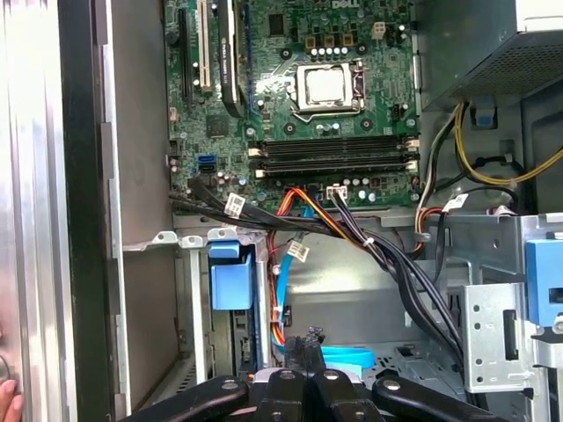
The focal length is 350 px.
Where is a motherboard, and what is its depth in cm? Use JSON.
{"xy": [292, 91], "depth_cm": 34.2}
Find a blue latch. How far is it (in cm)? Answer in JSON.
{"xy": [544, 254], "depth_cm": 18.4}
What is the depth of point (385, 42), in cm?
34.1
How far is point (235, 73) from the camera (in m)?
0.28
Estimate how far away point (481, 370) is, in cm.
19.4
